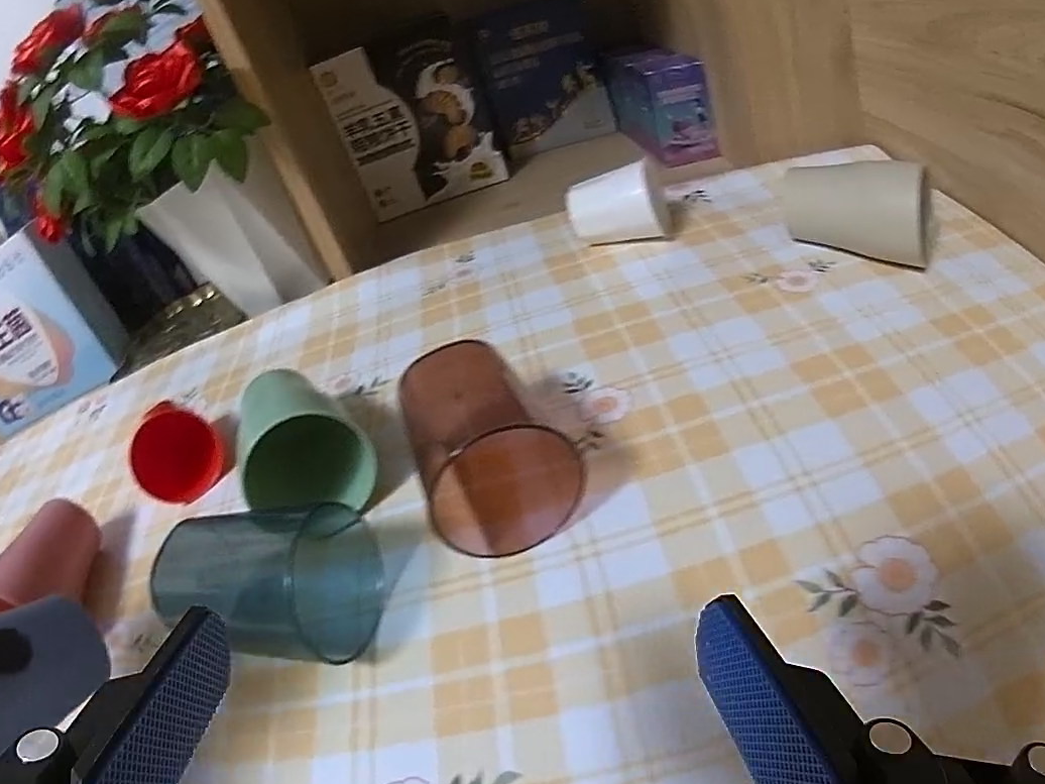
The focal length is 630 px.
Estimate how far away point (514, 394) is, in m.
0.27
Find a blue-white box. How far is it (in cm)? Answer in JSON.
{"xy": [22, 331], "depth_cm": 66.0}
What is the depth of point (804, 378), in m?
0.29
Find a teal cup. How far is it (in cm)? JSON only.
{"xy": [303, 454], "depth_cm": 36.3}
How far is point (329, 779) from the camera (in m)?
0.23
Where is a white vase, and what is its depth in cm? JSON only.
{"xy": [241, 235], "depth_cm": 54.5}
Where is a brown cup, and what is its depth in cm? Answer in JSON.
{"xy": [504, 481], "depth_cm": 26.0}
